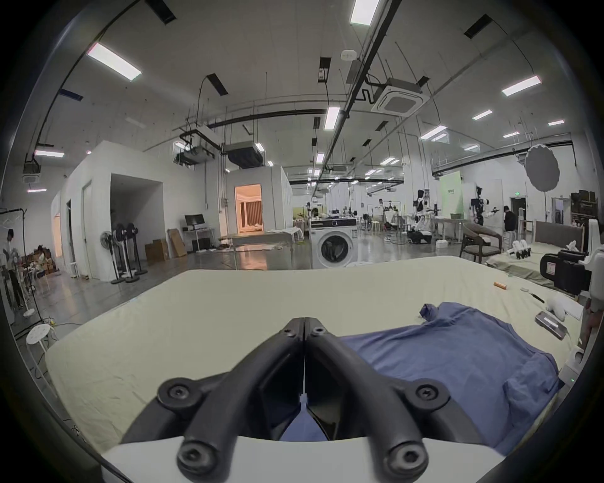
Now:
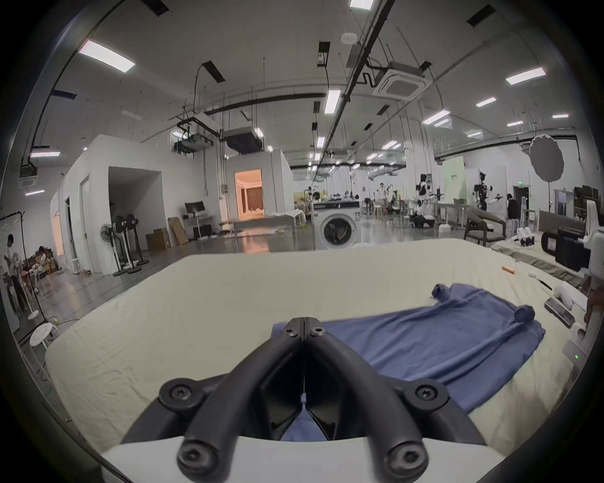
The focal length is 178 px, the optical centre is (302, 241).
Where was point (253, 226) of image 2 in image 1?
[251, 242]
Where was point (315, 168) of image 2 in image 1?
[314, 183]
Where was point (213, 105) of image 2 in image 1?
[215, 119]
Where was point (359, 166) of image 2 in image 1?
[357, 182]
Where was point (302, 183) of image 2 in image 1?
[301, 198]
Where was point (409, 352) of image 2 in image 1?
[393, 368]
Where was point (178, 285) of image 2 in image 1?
[179, 300]
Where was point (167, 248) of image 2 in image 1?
[165, 260]
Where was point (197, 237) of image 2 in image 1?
[196, 250]
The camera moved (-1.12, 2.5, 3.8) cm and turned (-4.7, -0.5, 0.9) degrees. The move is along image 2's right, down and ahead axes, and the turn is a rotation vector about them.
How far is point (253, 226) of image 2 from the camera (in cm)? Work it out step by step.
In image 1: (251, 242)
Lens distortion: small
With the camera's turn undone = (251, 242) rotated by (4.7, 0.5, -0.9) degrees = (252, 228)
Parallax in y = 228 - 226 = 2 px, too small to triangulate
Estimated depth ~ 208.0 cm
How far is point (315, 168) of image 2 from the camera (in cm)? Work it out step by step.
In image 1: (314, 183)
Lens distortion: small
With the camera's turn undone = (314, 183) rotated by (4.7, 0.5, -0.9) degrees = (315, 166)
Parallax in y = 166 - 168 = -2 px, too small to triangulate
Estimated depth ~ 813.1 cm
